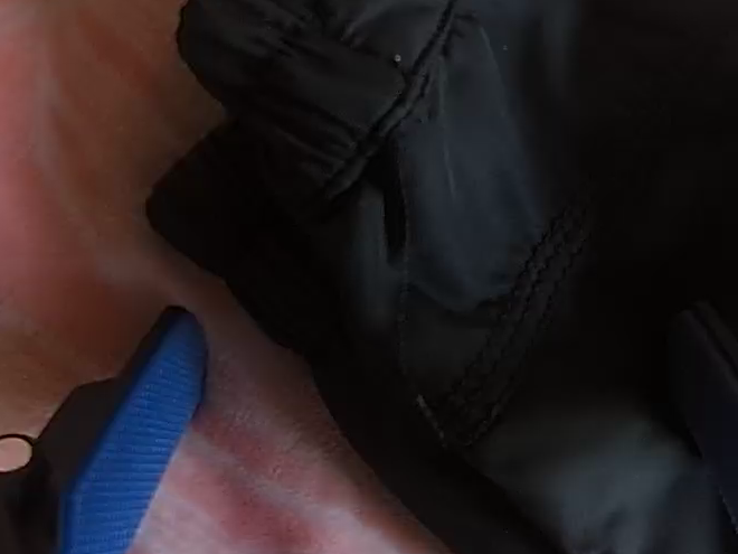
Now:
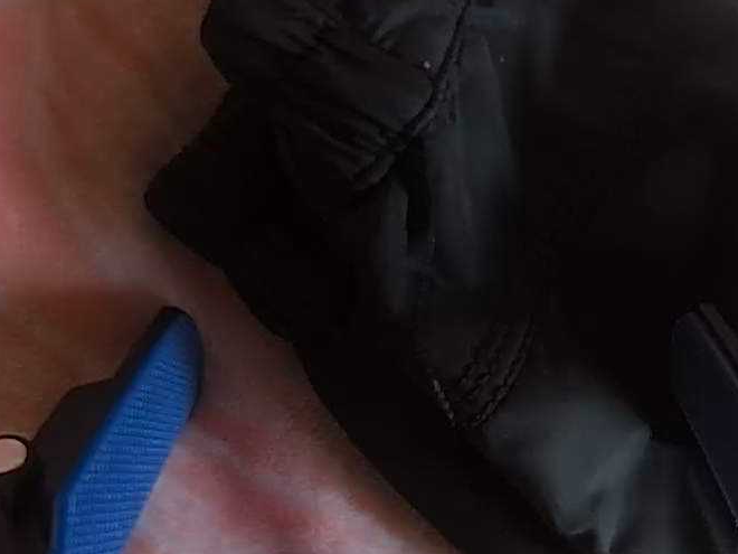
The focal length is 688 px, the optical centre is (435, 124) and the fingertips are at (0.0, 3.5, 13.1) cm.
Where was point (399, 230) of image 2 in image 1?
[377, 237]
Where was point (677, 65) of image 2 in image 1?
[716, 40]
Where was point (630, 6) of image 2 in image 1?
out of view
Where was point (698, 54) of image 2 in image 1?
out of view
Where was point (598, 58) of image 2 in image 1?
[621, 39]
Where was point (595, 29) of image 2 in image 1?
[619, 8]
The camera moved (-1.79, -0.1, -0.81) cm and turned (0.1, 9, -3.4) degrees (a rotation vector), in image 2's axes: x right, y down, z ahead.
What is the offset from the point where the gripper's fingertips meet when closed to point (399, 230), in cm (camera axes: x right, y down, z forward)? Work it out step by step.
In image 1: (377, 237)
Lens distortion: small
With the camera's turn undone = (377, 237) rotated by (-0.1, -9, 3.4) degrees = (259, 234)
Shift in x = 259 - 399 = -140 px
Pixels from centre = 259 - 435 = -176 px
Depth = (focal length · move right - pixels from centre · move ahead) / shift = (688 · (-1.79) - (-176) · (-0.81)) / (-140) = (-1231.52 - 142.56) / (-140) = -1374.08 / (-140) = 9.8 cm
Right of the camera = (x - centre x) · depth / focal length = (399 - 435) · 9.8 / 688 = -0.5 cm
Down from the camera = (y - centre y) · depth / focal length = (230 - 124) · 9.8 / 688 = 1.5 cm
Offset = (right, down, depth) - fingertips = (-0.5, 1.5, 9.8) - (0.0, 3.5, 13.1) = (-0.5, -2.0, -3.3) cm
Would closing now pinch that exact spot? no
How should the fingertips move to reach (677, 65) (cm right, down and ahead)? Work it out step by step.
In image 1: (716, 40)
Lens distortion: significant, but it mostly cancels in the depth
With the camera's turn undone = (716, 40) rotated by (-0.1, -9, 3.4) degrees = (601, 58)
Shift in x = 601 - 677 = -76 px
Pixels from centre = 601 - 435 = 166 px
Depth = (focal length · move right - pixels from centre · move ahead) / shift = (688 · (-1.79) - 166 · (-0.81)) / (-76) = (-1231.52 - (-134.46)) / (-76) = -1097.06 / (-76) = 14.4 cm
Right of the camera ≈ 5.3 cm
Down from the camera ≈ -1.3 cm
Offset = (right, down, depth) - fingertips = (5.3, -1.3, 14.4) - (0.0, 3.5, 13.1) = (5.3, -4.8, 1.3) cm
Would closing now pinch that exact spot? no
